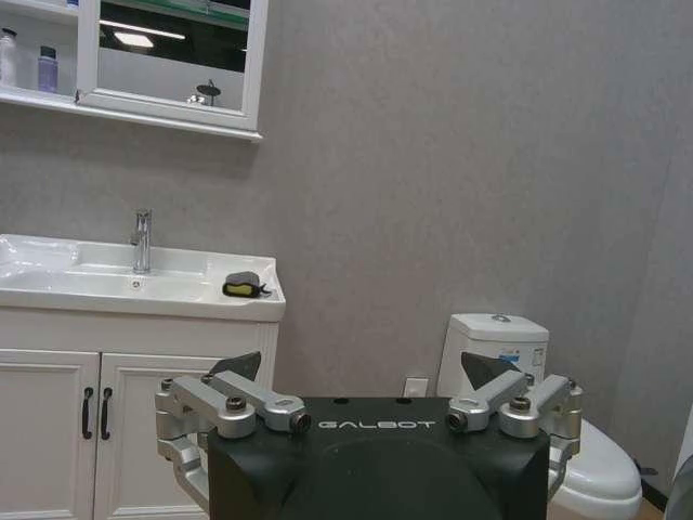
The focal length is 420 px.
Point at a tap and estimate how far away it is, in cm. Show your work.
Position in the image: (141, 238)
Opposite edges: (141, 209), (141, 273)
Size in pixels = 273 - 209 = 64 px
Real size ≈ 19.4 cm
Distance from the camera = focal length * real size / size in pixels = 420 * 19.4 / 64 = 127.3 cm
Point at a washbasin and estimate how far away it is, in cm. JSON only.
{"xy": [47, 273], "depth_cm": 116.1}
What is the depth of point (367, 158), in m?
1.456
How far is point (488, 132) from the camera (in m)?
1.536
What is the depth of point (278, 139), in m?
1.378
